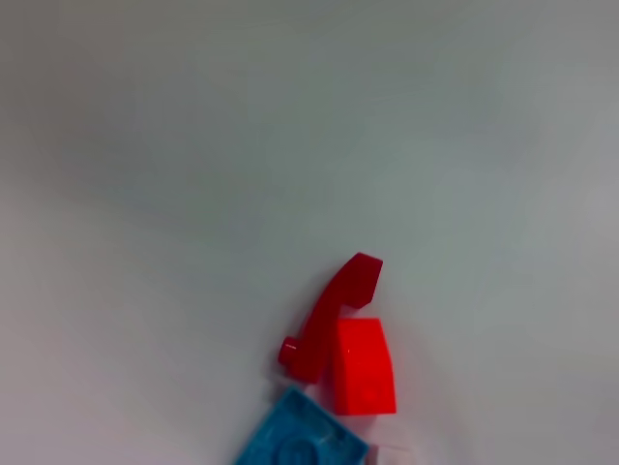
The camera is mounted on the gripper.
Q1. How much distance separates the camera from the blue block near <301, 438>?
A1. 18.9 centimeters.

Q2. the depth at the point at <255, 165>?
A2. 21.9 centimeters.

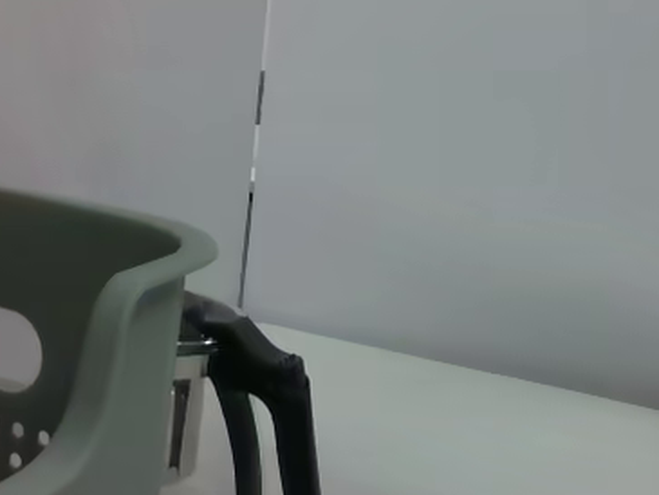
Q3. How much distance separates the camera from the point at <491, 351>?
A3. 87.6 centimeters.

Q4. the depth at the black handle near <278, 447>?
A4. 48.4 centimeters.

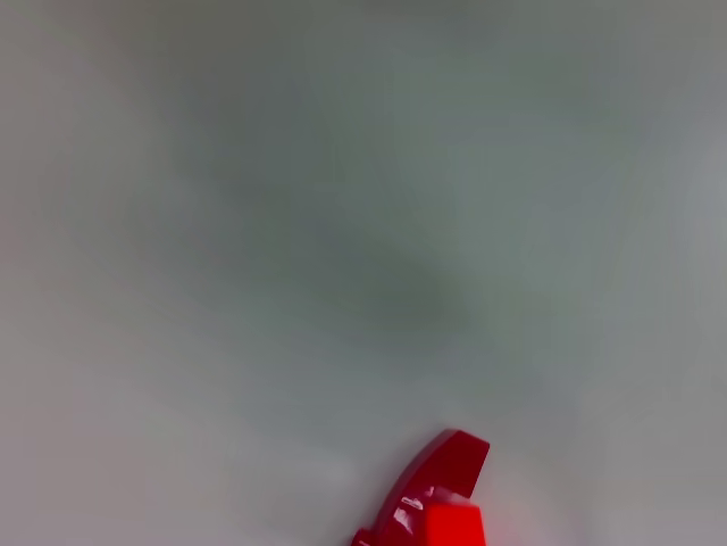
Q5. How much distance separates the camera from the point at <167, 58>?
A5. 21.3 centimeters.

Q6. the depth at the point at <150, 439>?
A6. 19.2 centimeters.

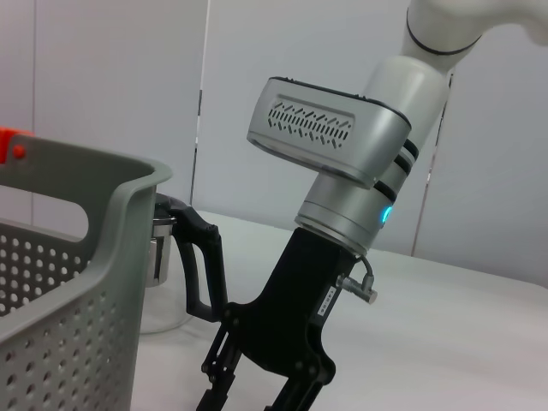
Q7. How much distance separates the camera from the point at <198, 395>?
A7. 42.1 centimeters.

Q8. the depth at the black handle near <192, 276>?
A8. 49.8 centimeters.

